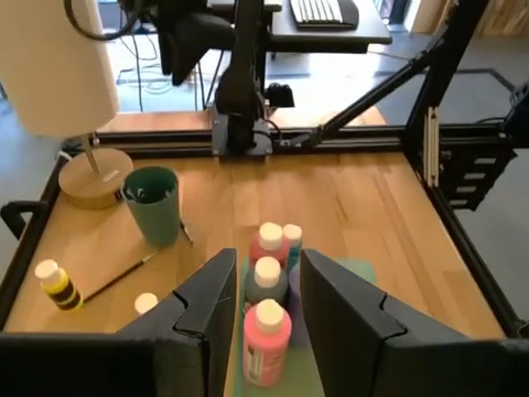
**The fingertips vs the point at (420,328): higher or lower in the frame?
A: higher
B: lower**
A

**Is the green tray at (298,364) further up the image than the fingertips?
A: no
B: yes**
A

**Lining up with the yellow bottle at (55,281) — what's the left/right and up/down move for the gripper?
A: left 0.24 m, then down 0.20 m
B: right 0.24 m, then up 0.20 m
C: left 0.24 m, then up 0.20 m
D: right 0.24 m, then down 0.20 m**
A

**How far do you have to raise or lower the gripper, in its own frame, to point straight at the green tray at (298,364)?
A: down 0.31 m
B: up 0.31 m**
A

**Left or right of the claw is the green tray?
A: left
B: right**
B

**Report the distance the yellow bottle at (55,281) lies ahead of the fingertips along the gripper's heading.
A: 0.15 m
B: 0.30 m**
B

